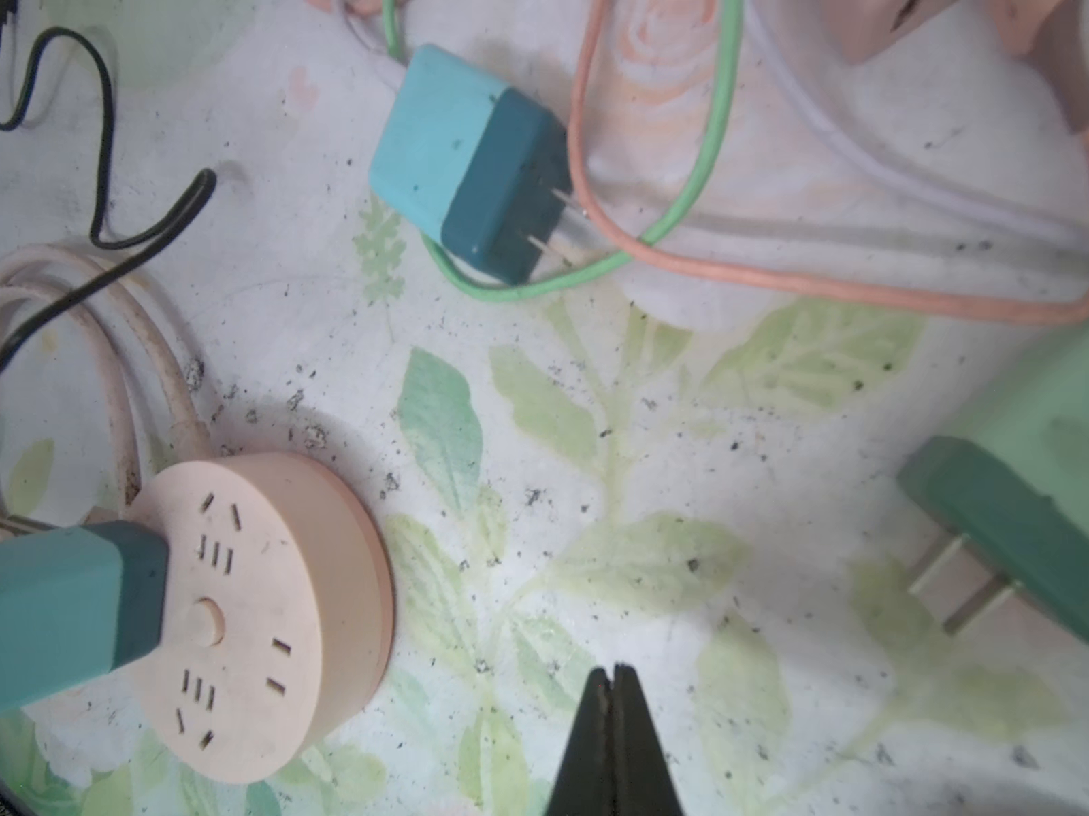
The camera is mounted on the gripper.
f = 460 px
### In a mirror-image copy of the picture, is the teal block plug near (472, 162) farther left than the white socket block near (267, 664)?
yes

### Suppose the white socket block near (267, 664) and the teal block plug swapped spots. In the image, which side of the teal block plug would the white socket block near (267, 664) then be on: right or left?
right

